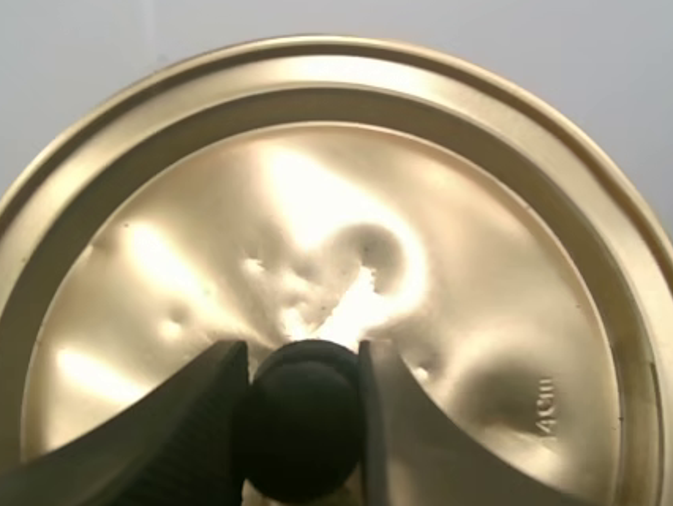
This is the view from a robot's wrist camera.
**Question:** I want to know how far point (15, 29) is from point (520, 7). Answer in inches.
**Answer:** 14.0

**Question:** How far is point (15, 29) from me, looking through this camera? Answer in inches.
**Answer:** 16.9

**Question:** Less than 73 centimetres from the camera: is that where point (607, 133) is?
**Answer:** yes

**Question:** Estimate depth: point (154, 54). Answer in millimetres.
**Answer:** 428

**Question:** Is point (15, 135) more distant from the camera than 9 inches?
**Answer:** yes

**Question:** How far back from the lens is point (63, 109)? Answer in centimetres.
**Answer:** 42.5

